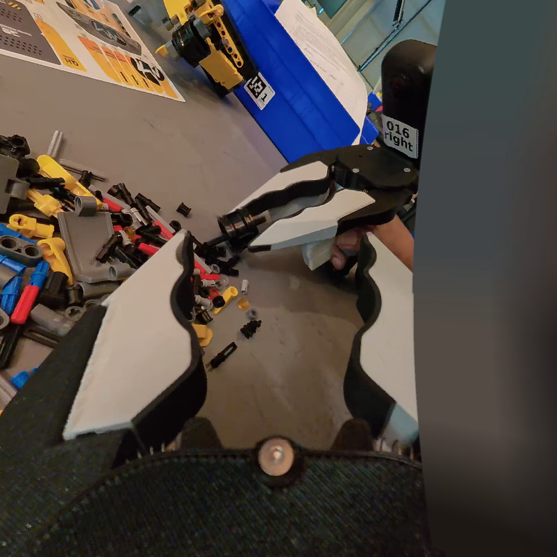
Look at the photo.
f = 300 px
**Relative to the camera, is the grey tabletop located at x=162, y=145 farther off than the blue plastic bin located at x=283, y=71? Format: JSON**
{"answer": false}

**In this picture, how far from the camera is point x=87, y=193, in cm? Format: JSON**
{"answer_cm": 15.8}

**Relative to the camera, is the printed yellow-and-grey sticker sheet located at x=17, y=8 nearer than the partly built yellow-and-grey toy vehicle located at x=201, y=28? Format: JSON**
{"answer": true}

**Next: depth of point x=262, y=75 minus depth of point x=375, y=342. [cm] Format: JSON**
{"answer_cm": 30.9}

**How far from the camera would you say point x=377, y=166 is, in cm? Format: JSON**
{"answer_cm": 25.1}

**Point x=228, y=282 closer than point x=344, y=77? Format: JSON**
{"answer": true}

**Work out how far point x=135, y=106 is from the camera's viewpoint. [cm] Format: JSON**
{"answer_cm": 24.3}

